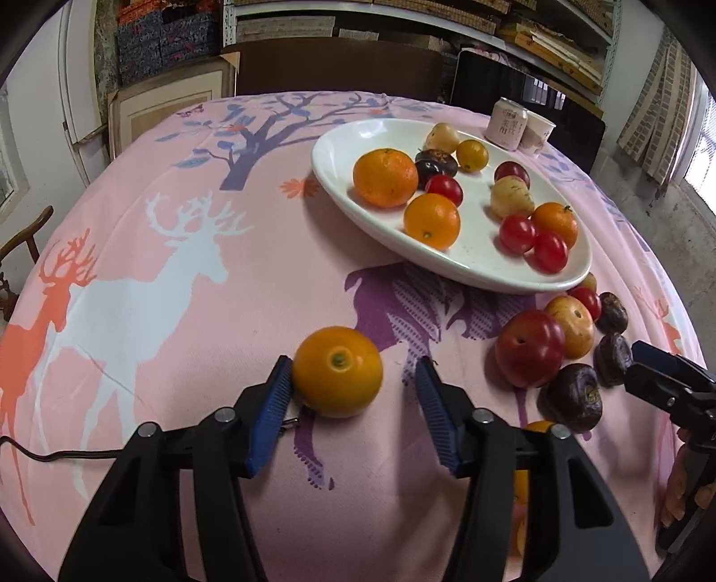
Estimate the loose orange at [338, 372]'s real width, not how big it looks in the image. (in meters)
0.035 m
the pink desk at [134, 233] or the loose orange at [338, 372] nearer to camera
the loose orange
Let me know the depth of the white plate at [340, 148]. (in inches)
8.8 in
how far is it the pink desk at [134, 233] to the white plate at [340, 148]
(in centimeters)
19.0 cm
